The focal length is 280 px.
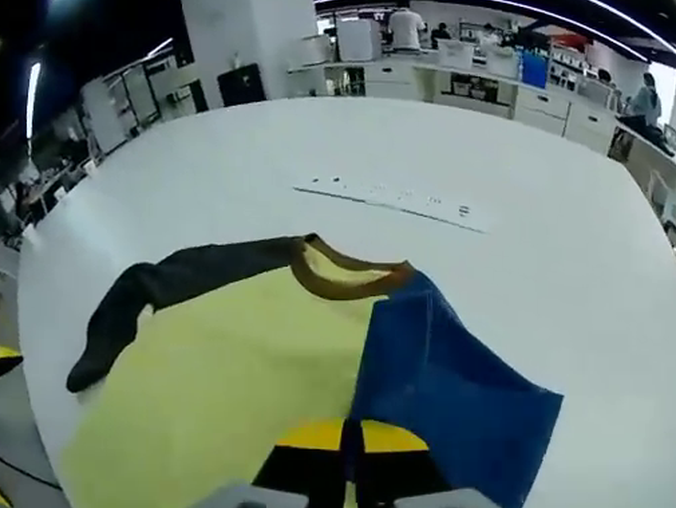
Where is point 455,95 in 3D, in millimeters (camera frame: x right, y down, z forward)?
(1696, -2402, 3458)

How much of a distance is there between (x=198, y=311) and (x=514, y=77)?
2.337 meters

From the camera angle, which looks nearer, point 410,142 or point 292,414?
point 292,414

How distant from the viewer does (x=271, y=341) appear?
244 mm

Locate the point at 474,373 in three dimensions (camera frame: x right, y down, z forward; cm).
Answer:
(11.2, 9.5, 19.5)

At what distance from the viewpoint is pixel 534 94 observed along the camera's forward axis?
136.8cm

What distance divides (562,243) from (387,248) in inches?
9.94

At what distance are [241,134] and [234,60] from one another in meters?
2.151

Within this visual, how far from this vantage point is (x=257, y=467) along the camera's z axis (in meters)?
0.162

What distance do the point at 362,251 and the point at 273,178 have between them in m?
0.252

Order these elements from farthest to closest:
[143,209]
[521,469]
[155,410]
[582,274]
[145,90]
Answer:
[145,90] > [143,209] > [582,274] > [155,410] > [521,469]

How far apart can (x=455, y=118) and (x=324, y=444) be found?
0.793 metres

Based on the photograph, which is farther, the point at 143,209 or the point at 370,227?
the point at 143,209

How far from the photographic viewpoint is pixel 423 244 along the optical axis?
1.047 feet

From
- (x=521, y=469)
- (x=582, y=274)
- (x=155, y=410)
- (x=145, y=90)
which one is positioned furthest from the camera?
(x=145, y=90)

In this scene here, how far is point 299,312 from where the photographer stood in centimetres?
26.4

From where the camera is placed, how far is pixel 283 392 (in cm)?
20.7

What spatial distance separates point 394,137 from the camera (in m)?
0.566

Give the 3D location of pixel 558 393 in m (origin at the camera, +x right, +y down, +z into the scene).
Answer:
(0.197, 0.116, 0.169)

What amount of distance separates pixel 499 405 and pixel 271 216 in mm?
360

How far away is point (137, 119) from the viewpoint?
4.197 metres

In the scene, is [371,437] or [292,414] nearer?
[371,437]

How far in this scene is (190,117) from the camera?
1.226 metres
